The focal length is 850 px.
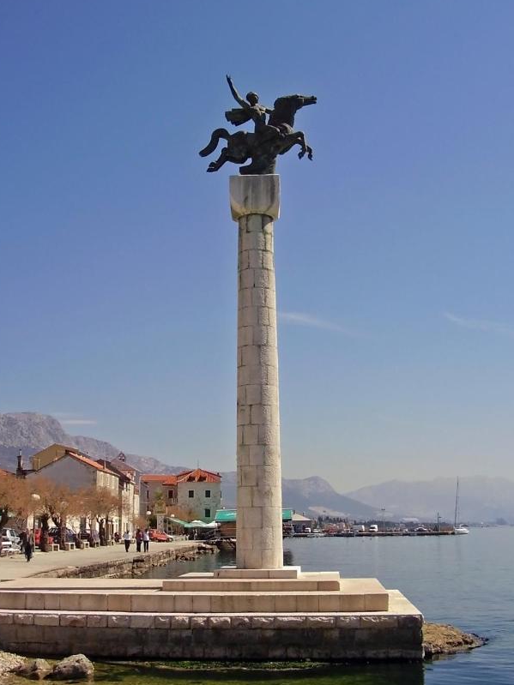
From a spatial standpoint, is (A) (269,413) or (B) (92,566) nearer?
(A) (269,413)

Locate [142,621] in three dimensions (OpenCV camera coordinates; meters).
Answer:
(-2.64, 6.40, 19.44)

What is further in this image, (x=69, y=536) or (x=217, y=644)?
(x=69, y=536)

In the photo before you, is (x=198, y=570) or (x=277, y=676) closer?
(x=277, y=676)

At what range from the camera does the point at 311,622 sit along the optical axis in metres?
19.0

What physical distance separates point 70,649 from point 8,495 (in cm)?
2942

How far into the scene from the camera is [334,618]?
19030mm

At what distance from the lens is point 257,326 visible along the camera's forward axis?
23.3 metres

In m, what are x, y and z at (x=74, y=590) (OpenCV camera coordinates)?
(-4.71, 6.38, 21.80)

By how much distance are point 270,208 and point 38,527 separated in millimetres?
57886

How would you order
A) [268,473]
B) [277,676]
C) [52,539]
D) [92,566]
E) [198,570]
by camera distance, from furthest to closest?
[52,539] > [198,570] > [92,566] > [268,473] > [277,676]

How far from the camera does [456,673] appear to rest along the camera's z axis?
1905 centimetres

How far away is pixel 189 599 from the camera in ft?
65.2

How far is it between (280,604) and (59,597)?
17.5 ft

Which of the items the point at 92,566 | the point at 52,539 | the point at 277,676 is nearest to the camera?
the point at 277,676

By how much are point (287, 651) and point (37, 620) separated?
19.3 ft

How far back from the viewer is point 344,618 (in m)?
19.0

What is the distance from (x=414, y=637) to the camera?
1890 cm

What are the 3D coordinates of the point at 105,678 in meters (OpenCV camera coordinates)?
(-3.18, 7.03, 17.70)

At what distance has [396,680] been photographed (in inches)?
700

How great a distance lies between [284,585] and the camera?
2104cm

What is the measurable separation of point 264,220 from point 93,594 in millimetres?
10999

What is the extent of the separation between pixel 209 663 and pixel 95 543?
186 feet
